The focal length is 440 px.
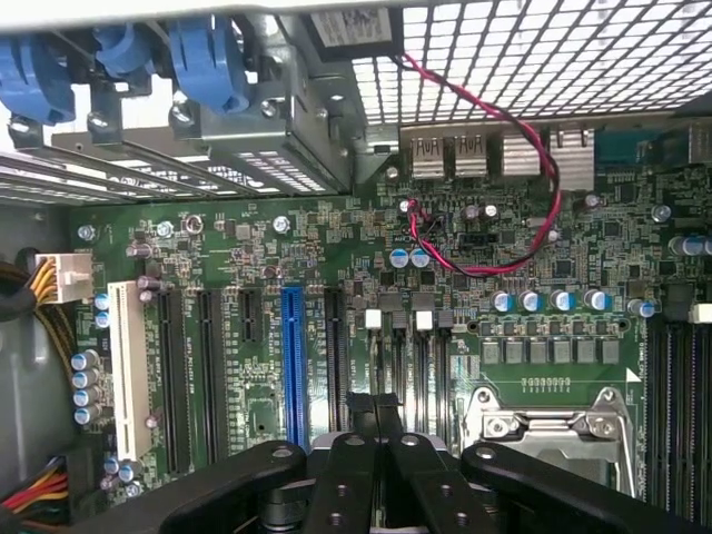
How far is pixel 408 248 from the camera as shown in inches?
8.06

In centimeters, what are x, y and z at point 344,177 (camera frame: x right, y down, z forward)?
(-0.4, -4.0, 18.3)

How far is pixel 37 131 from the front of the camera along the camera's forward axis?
0.104m

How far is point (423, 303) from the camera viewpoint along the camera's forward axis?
0.200 metres

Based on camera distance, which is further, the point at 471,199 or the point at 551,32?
the point at 471,199

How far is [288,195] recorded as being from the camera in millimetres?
206

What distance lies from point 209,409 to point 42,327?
91 millimetres

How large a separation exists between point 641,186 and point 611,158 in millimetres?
22

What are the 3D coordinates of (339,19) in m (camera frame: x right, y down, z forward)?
(-0.002, -0.037, 0.064)

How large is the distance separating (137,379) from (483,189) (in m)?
0.188

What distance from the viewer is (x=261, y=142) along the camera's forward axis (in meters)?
0.103

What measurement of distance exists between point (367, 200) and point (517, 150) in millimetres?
69

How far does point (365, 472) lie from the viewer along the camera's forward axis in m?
0.091

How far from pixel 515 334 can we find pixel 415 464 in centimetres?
12.2

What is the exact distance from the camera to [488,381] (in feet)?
0.667

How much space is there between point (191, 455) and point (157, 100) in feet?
0.596

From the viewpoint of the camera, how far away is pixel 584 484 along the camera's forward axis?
88 mm

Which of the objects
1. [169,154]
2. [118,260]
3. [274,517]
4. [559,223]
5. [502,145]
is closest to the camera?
[274,517]

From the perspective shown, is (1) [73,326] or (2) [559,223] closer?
(2) [559,223]

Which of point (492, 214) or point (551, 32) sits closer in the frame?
point (551, 32)

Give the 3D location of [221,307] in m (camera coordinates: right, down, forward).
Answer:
(-0.065, 0.017, 0.215)

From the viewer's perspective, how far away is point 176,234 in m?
0.216

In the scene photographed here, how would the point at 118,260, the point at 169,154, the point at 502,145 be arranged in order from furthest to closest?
1. the point at 118,260
2. the point at 502,145
3. the point at 169,154
